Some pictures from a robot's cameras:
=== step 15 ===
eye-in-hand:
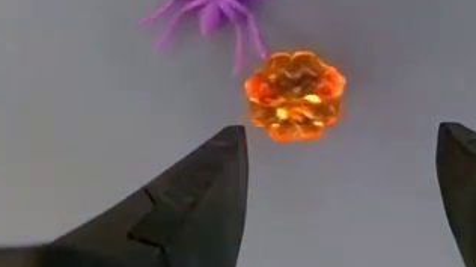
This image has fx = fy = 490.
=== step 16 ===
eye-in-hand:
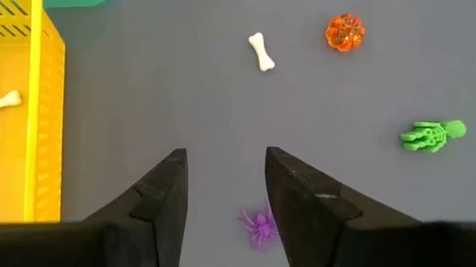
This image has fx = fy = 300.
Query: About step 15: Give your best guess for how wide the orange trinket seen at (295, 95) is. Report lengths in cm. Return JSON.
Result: {"estimate_cm": 2.3}
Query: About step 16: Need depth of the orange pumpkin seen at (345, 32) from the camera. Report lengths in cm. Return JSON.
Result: {"estimate_cm": 19.0}
